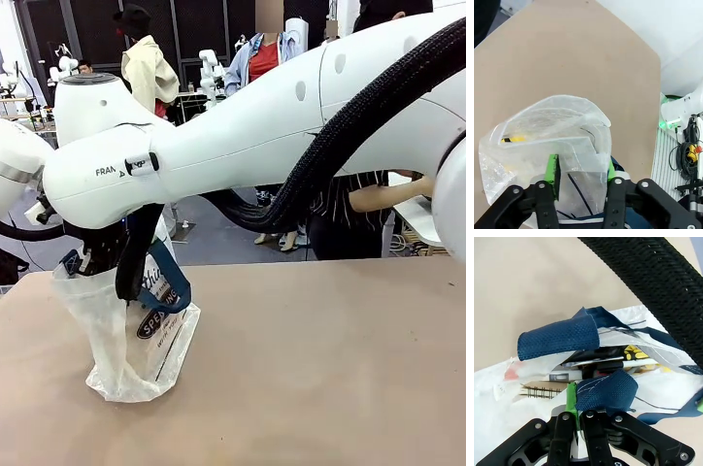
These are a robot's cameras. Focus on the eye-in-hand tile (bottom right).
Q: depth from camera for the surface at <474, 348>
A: The depth of the surface at <474, 348> is 31.6cm.
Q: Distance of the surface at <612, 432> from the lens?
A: The image puts the surface at <612, 432> at a depth of 9.8cm.
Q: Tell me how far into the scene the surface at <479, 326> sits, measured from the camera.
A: The surface at <479, 326> sits 31.1cm from the camera.
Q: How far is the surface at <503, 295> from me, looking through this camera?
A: The surface at <503, 295> has a depth from the camera of 30.6cm.
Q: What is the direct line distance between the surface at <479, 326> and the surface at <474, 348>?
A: The estimated distance from the surface at <474, 348> to the surface at <479, 326> is 4.6cm.
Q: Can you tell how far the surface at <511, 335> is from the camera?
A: The camera is separated from the surface at <511, 335> by 32.1cm.
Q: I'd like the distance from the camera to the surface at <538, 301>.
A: In camera coordinates, the surface at <538, 301> has a depth of 31.5cm.
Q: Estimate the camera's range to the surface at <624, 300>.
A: The z-distance from the camera to the surface at <624, 300> is 32.8cm.
